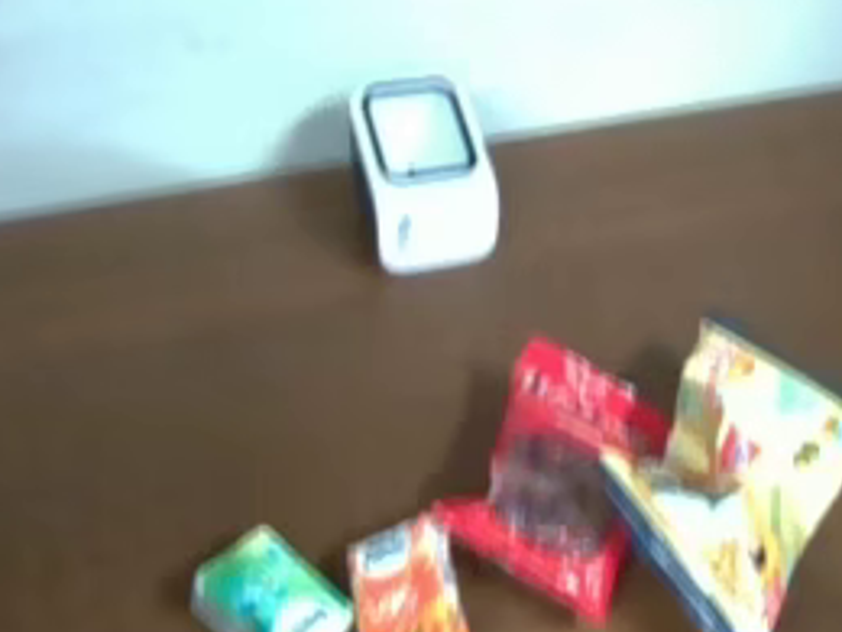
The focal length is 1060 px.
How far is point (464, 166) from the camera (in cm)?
75.1
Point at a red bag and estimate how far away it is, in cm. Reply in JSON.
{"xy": [542, 526], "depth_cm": 58.1}
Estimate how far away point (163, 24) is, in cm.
71.4
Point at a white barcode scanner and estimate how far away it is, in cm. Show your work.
Position in the image: (425, 173)
Edge pixels: (405, 79), (447, 266)
Span in pixels = sqrt((447 - 405)^2 + (266 - 79)^2) = 192 px
True span ≈ 14.0 cm
Distance from the camera = focal length * true span / span in pixels = 1060 * 14.0 / 192 = 77.3 cm
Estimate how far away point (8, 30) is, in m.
0.68
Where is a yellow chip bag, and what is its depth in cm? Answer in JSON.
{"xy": [723, 507], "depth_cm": 55.4}
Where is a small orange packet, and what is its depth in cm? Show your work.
Position in the image: (406, 588)
Edge pixels: (353, 612), (455, 591)
Span in pixels = sqrt((455 - 353)^2 + (612 - 591)^2) = 104 px
True span ≈ 5.4 cm
Distance from the camera = focal length * true span / span in pixels = 1060 * 5.4 / 104 = 55.0 cm
